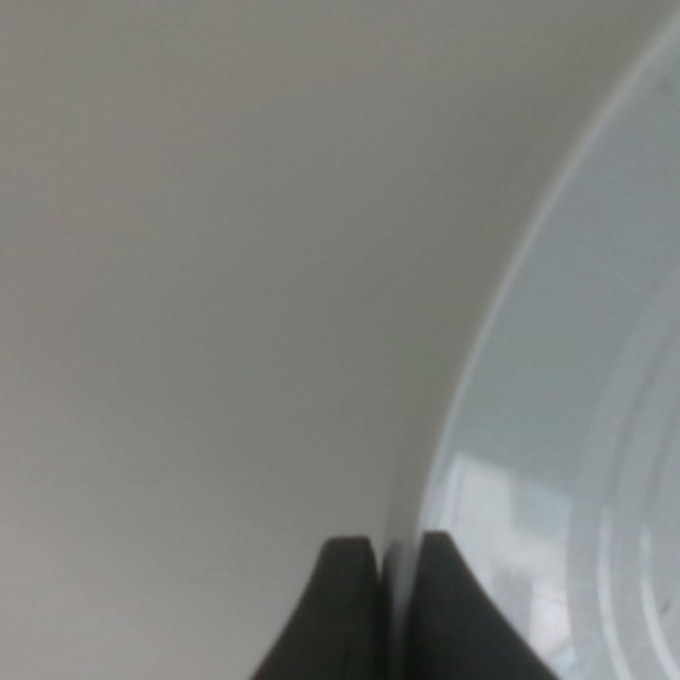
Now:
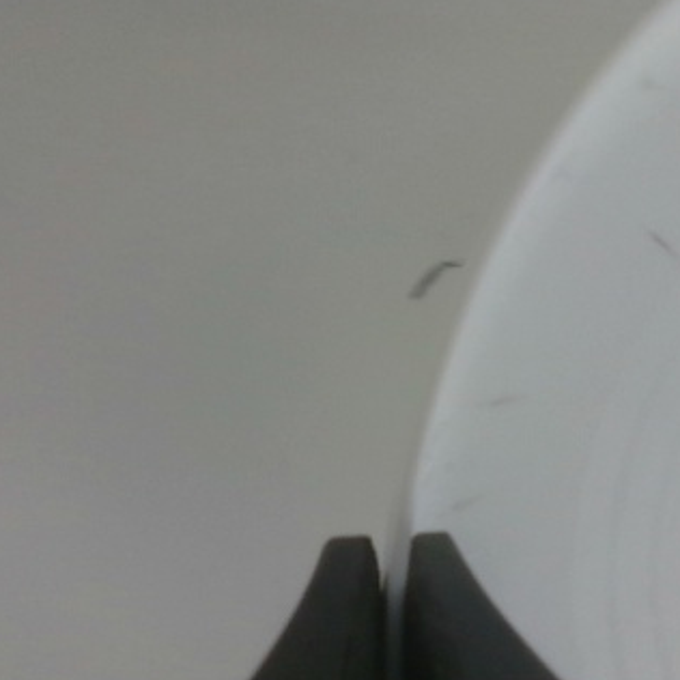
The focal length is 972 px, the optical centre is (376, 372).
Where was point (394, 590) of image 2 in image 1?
on the gripper
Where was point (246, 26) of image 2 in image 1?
out of view
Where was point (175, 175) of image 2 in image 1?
out of view
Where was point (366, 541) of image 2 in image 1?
on the gripper
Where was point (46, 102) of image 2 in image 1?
out of view
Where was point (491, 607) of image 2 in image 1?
on the gripper
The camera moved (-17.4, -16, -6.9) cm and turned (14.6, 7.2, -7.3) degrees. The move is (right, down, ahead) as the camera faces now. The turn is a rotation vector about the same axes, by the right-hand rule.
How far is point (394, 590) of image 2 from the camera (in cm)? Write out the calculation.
Same point in image 1: it moves with the camera, so can't triangulate
Depth ≈ 12.1 cm
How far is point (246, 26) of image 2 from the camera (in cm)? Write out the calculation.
Same point in image 1: out of view, so can't triangulate
Depth ≈ 18.0 cm
